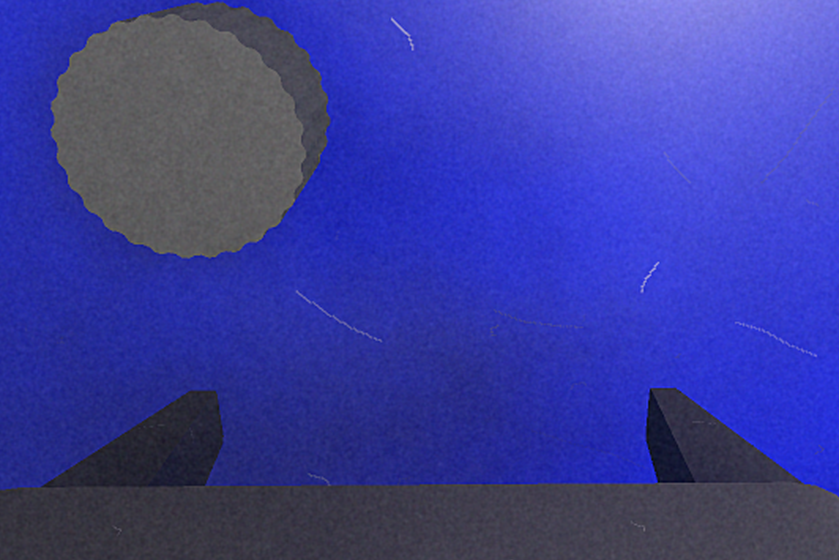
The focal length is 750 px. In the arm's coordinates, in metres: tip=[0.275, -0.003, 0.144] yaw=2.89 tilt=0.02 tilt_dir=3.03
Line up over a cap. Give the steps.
Cap: pixel (190, 126)
Spot straight below the gripper: (440, 310)
Error right in the picture ≈ -0.052 m
Error up in the picture ≈ 0.061 m
Picture right, in the arm's axes = (cos(yaw), sin(yaw)) = (cos(2.89), sin(2.89)) = (-0.969, 0.249)
Picture up, in the arm's axes = (-sin(yaw), cos(yaw)) = (-0.249, -0.969)
Move = error right × picture right + error up × picture up = -0.052 × (-0.969, 0.249) + 0.061 × (-0.249, -0.969) = (0.035, -0.072) m
New position = tip + move = (0.275, -0.003) + (0.035, -0.072) = (0.310, -0.075) m
Length of the move = √(0.035² + (-0.072)²) = 0.080 m
Lined up before moving (within 0.02 m)? 0.080 ≥ 0.02, so no
